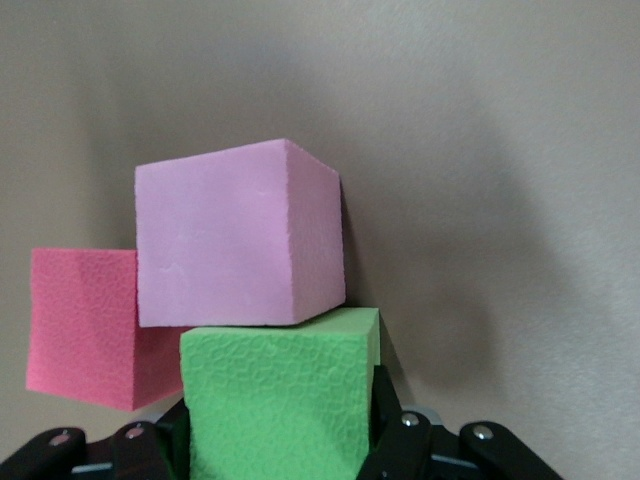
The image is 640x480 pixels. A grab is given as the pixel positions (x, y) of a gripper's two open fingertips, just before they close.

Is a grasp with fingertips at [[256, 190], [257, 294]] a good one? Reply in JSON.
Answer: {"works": false, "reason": "too_narrow"}

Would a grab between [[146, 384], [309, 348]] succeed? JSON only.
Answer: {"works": false, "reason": "finger_hits_object"}

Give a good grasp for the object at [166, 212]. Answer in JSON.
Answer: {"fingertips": [[249, 346], [264, 139]]}

